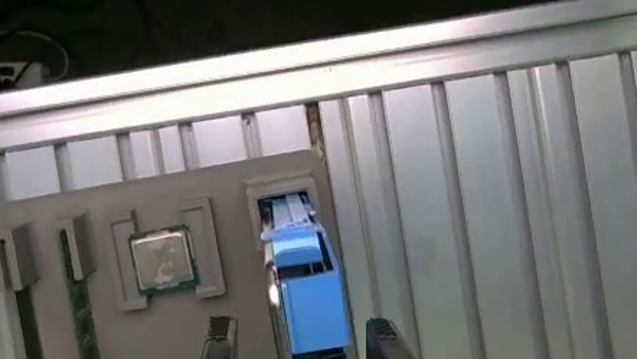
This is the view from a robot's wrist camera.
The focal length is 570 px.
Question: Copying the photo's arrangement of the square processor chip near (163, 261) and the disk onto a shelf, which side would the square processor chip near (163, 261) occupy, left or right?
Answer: left

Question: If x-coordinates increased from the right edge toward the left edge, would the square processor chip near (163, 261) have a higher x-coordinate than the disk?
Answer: yes

